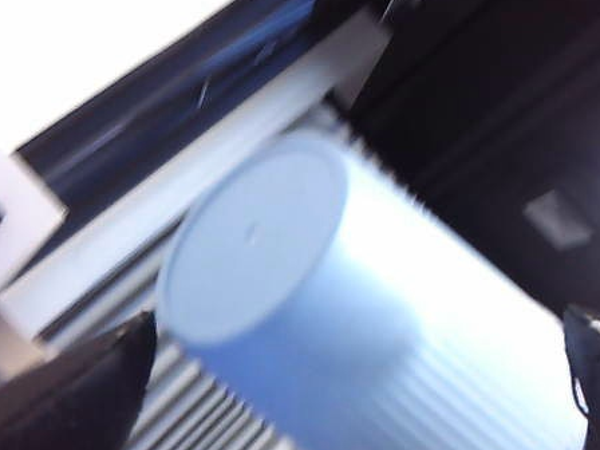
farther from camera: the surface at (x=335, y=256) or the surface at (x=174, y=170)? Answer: the surface at (x=174, y=170)
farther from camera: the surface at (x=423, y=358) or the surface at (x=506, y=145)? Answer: the surface at (x=506, y=145)
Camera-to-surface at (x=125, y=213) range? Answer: 9.1 feet
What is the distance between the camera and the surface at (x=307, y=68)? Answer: 9.7 feet
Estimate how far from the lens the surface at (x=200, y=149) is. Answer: 9.3 feet
